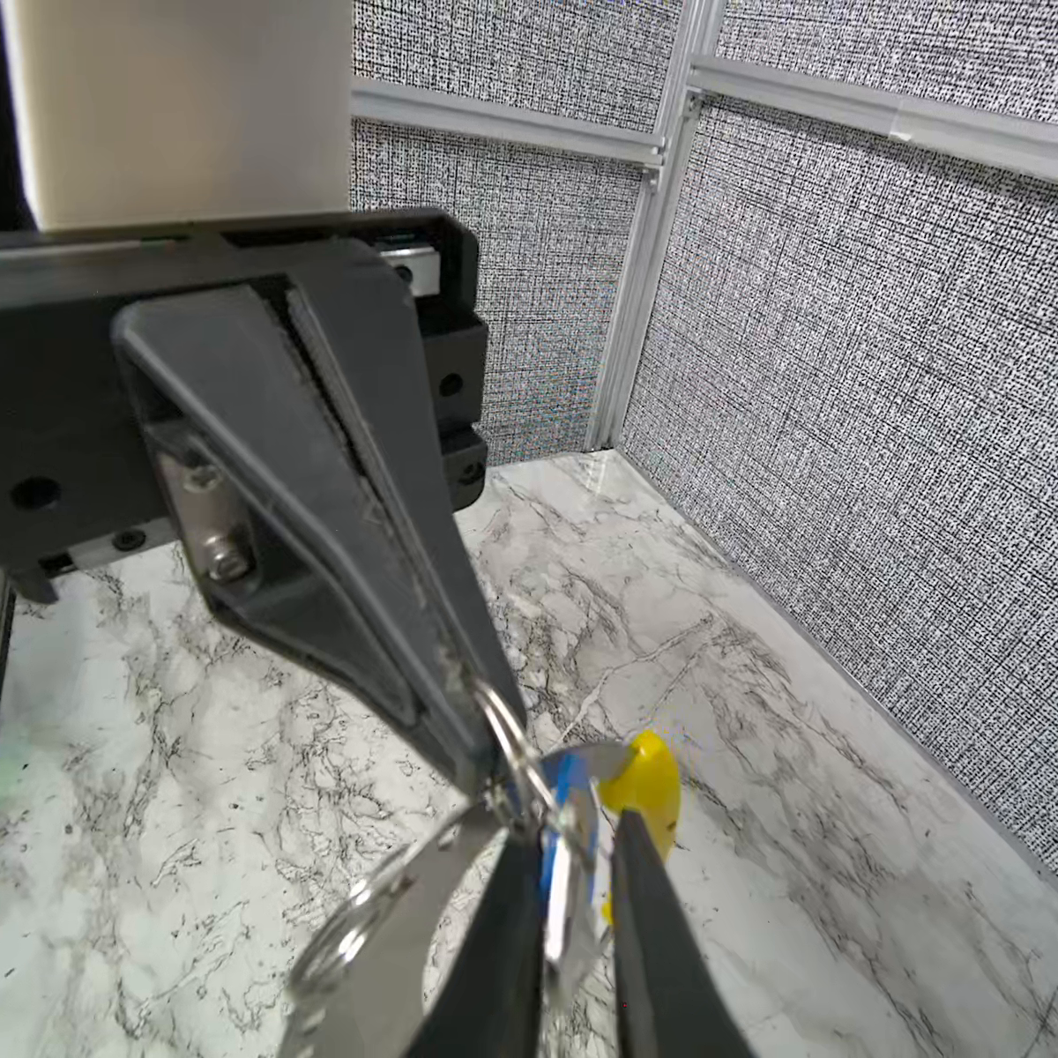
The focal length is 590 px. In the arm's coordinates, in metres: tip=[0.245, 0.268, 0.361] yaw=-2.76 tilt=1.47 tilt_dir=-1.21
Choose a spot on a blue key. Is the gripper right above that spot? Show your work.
Blue key: pixel (566, 805)
Spot straight below the gripper: (576, 844)
Error right in the image ~ -0.004 m
Error up in the image ~ -0.003 m
Image right, in the arm's axes = (cos(yaw), sin(yaw)) = (cos(-2.76), sin(-2.76)) = (-0.928, -0.372)
Image up, in the arm's axes = (-sin(yaw), cos(yaw)) = (0.372, -0.928)
Move = error right * image right + error up * image up = -0.004 * (-0.928, -0.372) + (-0.003) * (0.372, -0.928) = (0.003, 0.004) m
Goal = tip + move = (0.245, 0.268) + (0.003, 0.004) = (0.248, 0.272) m
Length of the move = sqrt(0.003**2 + 0.004**2) = 0.005 m
Lined up (within 0.02 m)? 0.005 < 0.02, so yes
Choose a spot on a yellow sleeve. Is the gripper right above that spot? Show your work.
Yellow sleeve: pixel (648, 778)
Spot straight below the gripper: (576, 844)
Error right in the image ~ 0.016 m
Error up in the image ~ 0.019 m
Image right, in the arm's axes = (cos(yaw), sin(yaw)) = (cos(-2.76), sin(-2.76)) = (-0.928, -0.372)
Image up, in the arm's axes = (-sin(yaw), cos(yaw)) = (0.372, -0.928)
Move = error right * image right + error up * image up = 0.016 * (-0.928, -0.372) + 0.019 * (0.372, -0.928) = (-0.008, -0.024) m
Goal = tip + move = (0.245, 0.268) + (-0.008, -0.024) = (0.237, 0.244) m
Length of the move = sqrt((-0.008)**2 + (-0.024)**2) = 0.025 m
Lined up (within 0.02 m)? 0.025 >= 0.02, so no
